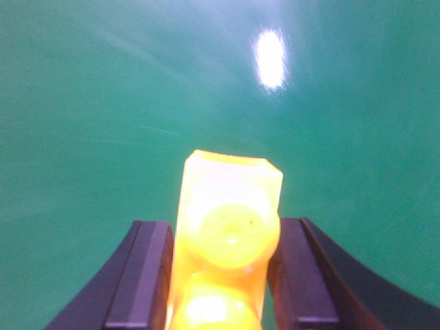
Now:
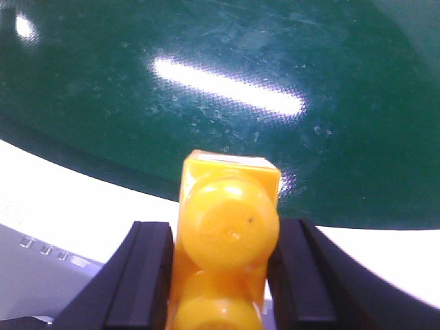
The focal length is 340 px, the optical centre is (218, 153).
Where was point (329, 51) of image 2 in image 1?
[356, 95]
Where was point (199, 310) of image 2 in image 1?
moved
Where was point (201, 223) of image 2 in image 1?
moved
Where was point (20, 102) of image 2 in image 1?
out of view
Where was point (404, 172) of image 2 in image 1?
out of view
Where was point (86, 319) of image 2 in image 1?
on the gripper
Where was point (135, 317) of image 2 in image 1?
on the gripper
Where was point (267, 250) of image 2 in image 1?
moved
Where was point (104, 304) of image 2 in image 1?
on the gripper
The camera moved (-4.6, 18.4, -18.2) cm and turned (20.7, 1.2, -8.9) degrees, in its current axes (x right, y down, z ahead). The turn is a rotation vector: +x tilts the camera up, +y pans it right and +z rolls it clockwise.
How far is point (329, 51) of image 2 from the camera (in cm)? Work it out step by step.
Same point in image 1: (356, 95)
Lens distortion: small
Without the rotation = (356, 95) rotated by (-20.7, -1.2, 8.9) degrees = (347, 241)
Shift in y = 241 - 51 = 190 px
Pixels from centre = 241 - 153 = 88 px
Depth = (focal length · move down - pixels from centre · move ahead) / shift = (340 · 18.4 - 88 · (-18.2)) / 190 = (6256 - (-1601.6)) / 190 = 7857.6 / 190 = 41.4 cm
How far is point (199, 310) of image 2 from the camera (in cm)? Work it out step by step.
Same point in image 1: it moved, so can't triangulate
Depth ≈ 9.2 cm
